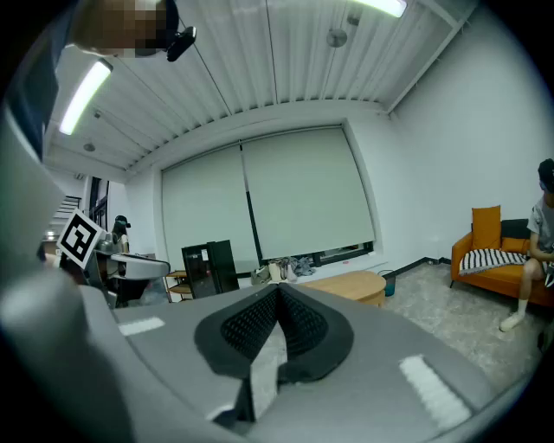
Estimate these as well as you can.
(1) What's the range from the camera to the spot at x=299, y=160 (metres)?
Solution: 1.76
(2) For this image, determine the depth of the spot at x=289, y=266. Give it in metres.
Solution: 1.48
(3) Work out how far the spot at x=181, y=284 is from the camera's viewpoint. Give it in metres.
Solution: 1.59
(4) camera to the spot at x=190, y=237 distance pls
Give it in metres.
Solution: 1.86
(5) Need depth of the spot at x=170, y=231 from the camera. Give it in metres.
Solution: 1.89
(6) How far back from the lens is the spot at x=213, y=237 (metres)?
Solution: 1.83
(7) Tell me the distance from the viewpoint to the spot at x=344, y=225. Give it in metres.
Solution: 1.67
